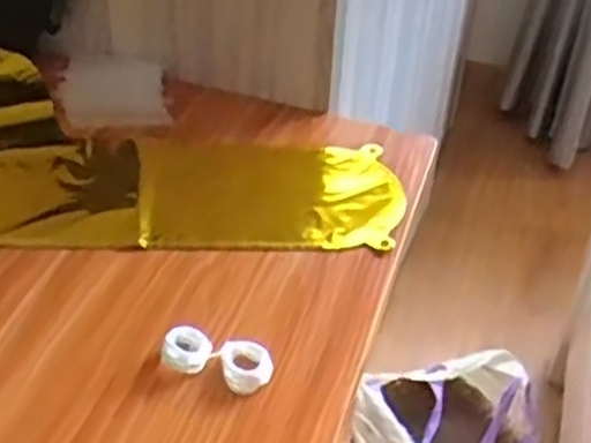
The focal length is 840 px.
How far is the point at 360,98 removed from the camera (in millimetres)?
988

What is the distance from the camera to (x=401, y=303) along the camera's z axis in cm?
202.6

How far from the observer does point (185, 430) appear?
44.4 centimetres

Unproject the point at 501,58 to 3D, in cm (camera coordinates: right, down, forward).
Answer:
(48.7, -38.6, 200.2)

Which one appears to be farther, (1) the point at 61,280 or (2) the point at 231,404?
(1) the point at 61,280

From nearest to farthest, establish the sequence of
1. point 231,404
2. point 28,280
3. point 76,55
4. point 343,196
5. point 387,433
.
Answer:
1. point 231,404
2. point 28,280
3. point 343,196
4. point 76,55
5. point 387,433

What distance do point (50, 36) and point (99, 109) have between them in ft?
0.240

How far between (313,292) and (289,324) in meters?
0.033

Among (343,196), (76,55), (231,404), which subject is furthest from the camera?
(76,55)

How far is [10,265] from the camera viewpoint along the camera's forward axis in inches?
20.46

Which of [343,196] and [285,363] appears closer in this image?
[285,363]

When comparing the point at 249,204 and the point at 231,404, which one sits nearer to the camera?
the point at 231,404

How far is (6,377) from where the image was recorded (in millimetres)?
461

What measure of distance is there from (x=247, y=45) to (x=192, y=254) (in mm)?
214

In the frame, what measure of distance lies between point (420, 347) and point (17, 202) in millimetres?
1458

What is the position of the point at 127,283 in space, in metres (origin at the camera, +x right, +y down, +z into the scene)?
(-0.103, 0.038, 0.508)

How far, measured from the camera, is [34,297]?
503 mm

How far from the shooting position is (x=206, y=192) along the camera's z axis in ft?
2.246

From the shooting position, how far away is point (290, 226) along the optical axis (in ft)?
2.265

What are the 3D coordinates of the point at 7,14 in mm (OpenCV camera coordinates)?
(-241, -174, 693)

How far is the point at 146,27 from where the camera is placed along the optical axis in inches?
27.10

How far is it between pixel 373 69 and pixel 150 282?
0.523 meters

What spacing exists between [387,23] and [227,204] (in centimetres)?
34.2
